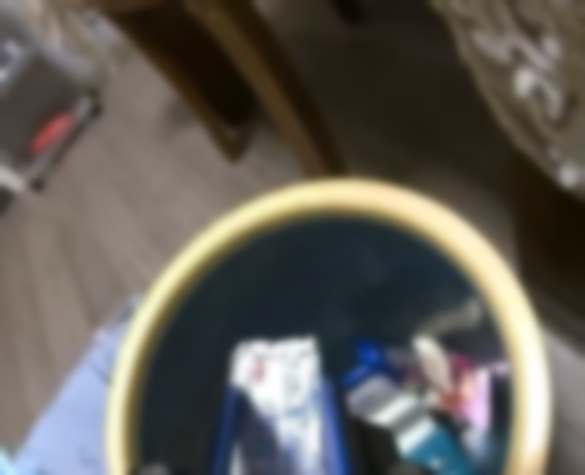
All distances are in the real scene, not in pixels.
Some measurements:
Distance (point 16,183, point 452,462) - 155.1 centimeters
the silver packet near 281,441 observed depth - 11.1 centimeters
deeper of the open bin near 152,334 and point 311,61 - point 311,61
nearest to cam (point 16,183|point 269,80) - point 269,80
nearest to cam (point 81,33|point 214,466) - point 214,466
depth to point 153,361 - 28.2 centimeters
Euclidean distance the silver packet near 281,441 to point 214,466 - 3.3 centimeters
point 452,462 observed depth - 30.9 centimeters
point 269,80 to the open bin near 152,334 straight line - 22.5 centimeters
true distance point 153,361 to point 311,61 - 68.9 centimeters
